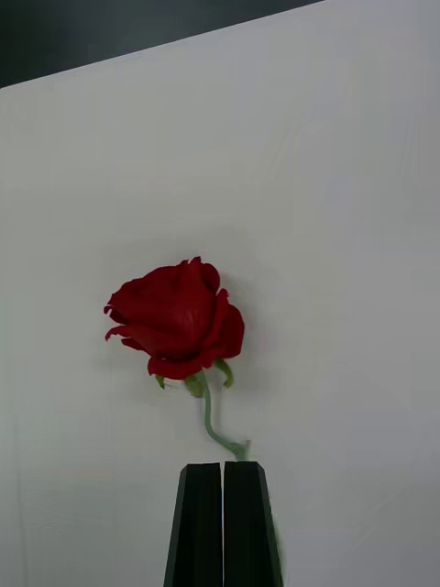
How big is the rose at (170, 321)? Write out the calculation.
Real span ≈ 7.2 cm
Opposite edges: (147, 273), (195, 373)
Span in the image = √((195 − 147)² + (373 − 273)²) = 111 px
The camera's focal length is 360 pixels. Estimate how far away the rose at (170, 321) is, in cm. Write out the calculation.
Distance = focal length × real span ÷ span in the image = 360 × 7.2 ÷ 111 = 23.4 cm
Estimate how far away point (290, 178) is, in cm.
27.0
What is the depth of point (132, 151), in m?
0.30
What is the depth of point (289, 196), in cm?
26.9
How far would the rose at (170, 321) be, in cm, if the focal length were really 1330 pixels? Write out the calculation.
Distance = focal length × real span ÷ span in the image = 1330 × 7.2 ÷ 111 = 86.3 cm
